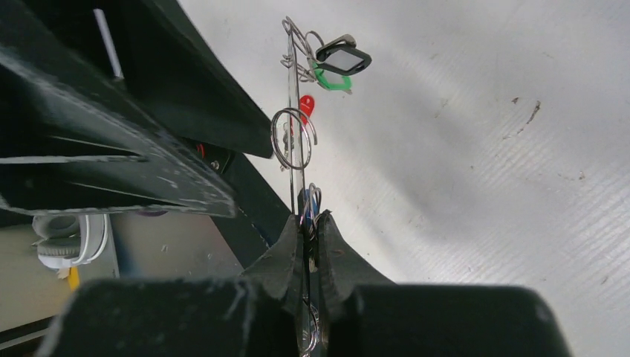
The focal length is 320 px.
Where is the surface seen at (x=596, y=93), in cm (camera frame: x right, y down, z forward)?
(19.3, -6.0, 21.7)

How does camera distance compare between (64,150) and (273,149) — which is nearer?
(64,150)

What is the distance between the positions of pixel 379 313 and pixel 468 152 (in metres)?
0.27

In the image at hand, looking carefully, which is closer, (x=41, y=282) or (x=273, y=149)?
(x=273, y=149)

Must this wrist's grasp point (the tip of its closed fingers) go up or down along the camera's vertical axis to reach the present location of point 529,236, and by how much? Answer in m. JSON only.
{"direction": "down", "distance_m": 0.024}

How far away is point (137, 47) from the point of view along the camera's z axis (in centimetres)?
12.8

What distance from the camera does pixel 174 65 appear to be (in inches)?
5.12

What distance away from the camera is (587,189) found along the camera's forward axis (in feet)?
0.73

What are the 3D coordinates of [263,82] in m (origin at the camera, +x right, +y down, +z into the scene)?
(-0.067, -0.126, 0.412)

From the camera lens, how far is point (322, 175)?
0.36 meters

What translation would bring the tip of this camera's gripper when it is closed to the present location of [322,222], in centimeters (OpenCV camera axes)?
(0.4, -0.1, -2.3)

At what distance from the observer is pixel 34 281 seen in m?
2.11

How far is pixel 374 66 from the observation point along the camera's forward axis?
0.32 meters

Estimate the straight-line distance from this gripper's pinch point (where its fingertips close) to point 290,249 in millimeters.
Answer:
53

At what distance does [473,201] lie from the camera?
10.53 inches

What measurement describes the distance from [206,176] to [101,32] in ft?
0.26

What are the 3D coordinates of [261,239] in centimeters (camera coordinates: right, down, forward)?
(-7.1, 7.8, 42.6)

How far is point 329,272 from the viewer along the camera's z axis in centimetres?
8.0

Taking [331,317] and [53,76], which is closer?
[331,317]

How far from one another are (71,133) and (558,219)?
0.29 meters

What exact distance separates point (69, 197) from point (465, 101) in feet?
0.90

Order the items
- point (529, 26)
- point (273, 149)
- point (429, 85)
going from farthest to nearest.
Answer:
point (429, 85) > point (529, 26) > point (273, 149)

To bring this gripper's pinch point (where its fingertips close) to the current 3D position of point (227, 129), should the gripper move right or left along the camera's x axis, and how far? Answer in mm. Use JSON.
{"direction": "left", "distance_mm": 38}

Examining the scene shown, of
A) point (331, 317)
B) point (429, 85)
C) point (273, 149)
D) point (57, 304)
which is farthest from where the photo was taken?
point (57, 304)

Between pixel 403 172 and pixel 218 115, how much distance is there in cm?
20.6

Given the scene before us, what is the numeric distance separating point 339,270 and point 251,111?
85 mm

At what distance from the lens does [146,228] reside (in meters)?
0.63
